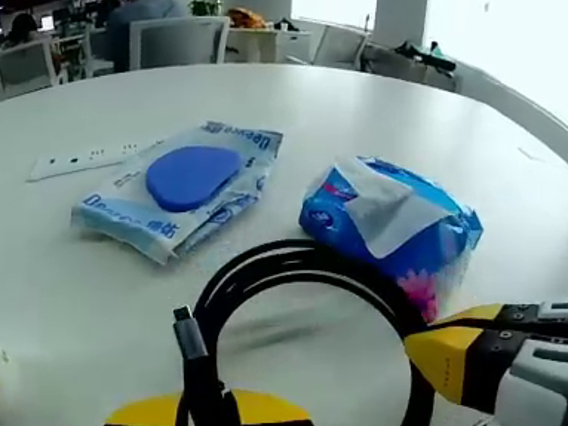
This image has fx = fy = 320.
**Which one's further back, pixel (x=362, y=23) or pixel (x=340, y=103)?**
Pixel (x=362, y=23)

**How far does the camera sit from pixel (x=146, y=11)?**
1164mm

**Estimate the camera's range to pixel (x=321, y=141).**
442mm

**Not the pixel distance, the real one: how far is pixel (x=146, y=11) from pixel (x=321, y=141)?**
1311mm

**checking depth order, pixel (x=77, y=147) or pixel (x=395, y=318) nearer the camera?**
Pixel (x=395, y=318)

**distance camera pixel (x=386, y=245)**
210mm

